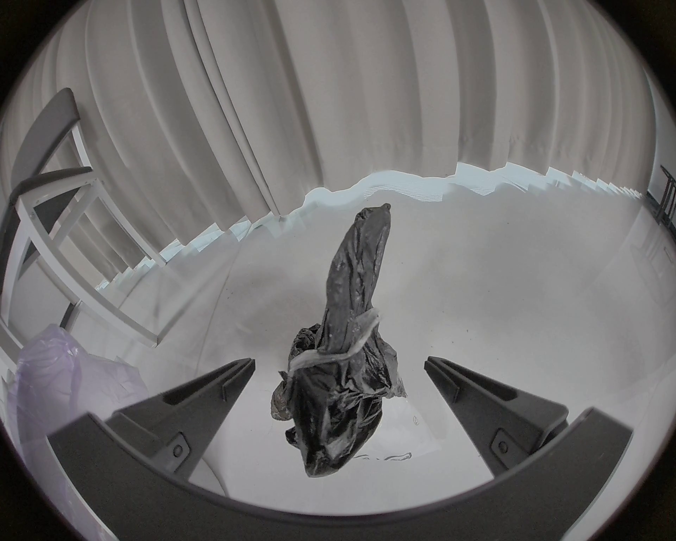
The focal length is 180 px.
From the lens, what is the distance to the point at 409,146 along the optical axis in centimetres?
36.6

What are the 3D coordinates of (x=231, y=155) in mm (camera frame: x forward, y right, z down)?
(321, -230, -250)

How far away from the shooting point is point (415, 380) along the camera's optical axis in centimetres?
17.2

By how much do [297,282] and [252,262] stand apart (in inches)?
5.52

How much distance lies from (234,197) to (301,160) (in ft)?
0.725

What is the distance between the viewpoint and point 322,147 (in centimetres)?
36.2

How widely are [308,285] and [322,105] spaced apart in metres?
0.362

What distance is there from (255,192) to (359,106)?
0.311 meters

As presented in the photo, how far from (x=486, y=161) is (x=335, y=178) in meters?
0.408

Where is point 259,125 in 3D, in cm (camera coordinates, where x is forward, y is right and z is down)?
(28.2, -15.3, -28.5)

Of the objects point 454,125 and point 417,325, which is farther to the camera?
point 454,125

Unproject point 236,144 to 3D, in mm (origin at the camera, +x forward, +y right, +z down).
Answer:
(307, -214, -267)

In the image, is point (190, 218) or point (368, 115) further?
point (190, 218)

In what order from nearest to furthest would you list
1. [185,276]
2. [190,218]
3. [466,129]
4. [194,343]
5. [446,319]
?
[446,319]
[194,343]
[466,129]
[185,276]
[190,218]

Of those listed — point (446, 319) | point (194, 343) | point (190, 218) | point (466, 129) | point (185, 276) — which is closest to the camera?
point (446, 319)

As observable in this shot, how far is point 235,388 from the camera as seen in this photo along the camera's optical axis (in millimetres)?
68

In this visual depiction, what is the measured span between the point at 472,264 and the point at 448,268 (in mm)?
44

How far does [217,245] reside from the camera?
1.579ft

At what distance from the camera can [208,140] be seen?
0.285 metres

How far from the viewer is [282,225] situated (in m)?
0.454

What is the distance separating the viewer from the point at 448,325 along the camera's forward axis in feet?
0.660

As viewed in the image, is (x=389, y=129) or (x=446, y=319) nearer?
(x=446, y=319)

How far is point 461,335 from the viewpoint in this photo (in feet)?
0.618
